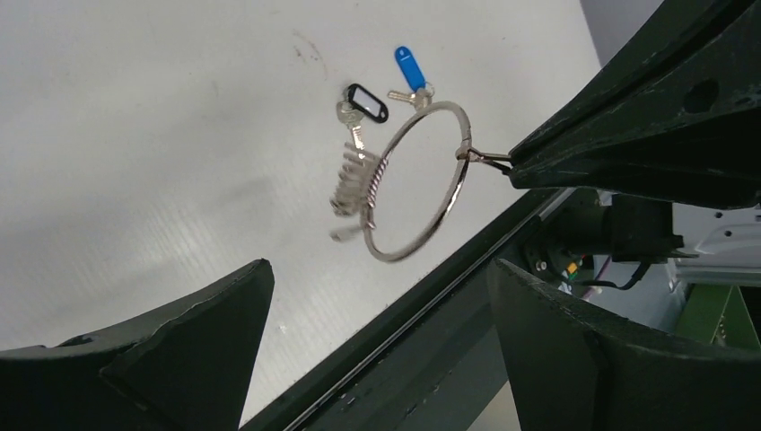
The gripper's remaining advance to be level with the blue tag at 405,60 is 287 millimeters.
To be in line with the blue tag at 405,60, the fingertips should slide 20 millimeters to the right.
